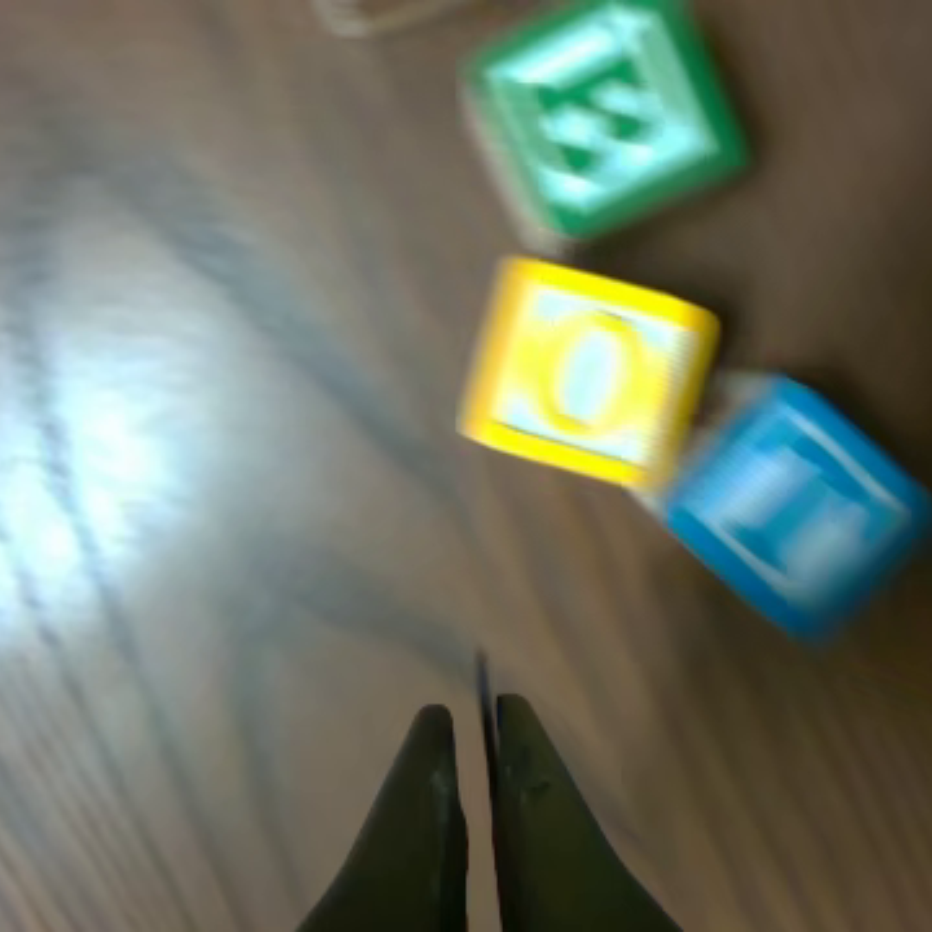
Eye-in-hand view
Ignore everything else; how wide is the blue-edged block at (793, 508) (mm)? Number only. 35
